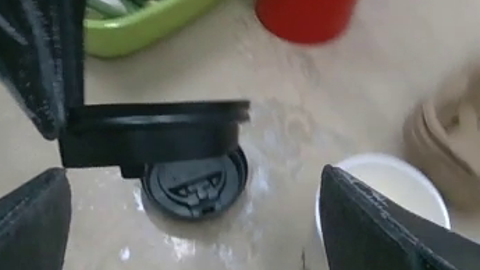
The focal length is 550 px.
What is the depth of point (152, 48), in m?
0.559
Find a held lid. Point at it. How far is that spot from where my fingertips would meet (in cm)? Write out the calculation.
Where the fingertips would meet: pixel (194, 178), depth ≈ 14.9 cm
Held lid: pixel (154, 135), depth ≈ 20.2 cm
Forward = object depth − fingertip depth = 20.2 − 14.9 = 5.3 cm
Right of the fingertips ≈ -1.5 cm
Down from the fingertips ≈ -1.0 cm
Distance = √(forward² + right² + down²) = √(5.3² + (-1.5)² + (-1.0)²) = 5.6 cm
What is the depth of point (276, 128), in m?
0.514
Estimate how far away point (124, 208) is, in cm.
46.5
